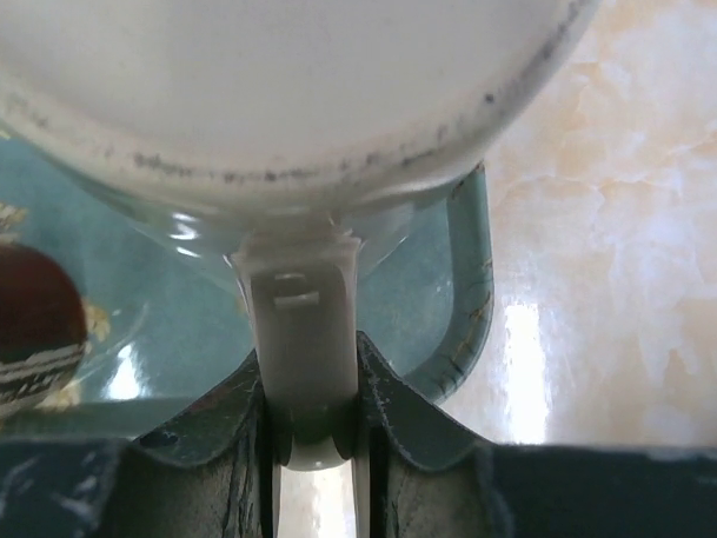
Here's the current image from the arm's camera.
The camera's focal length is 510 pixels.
- farther from camera: the spot at pixel (455, 433) or the spot at pixel (543, 119)?
- the spot at pixel (543, 119)
- Is the spot at pixel (571, 366) nearer to the camera than the spot at pixel (252, 433), or the other way round?
- the spot at pixel (252, 433)
- Find the depth of the spot at pixel (213, 273). Report lengths in meters.
- about 0.187 m
- Is the separation between the spot at pixel (211, 400) and the camera under 0.2 m?
- yes
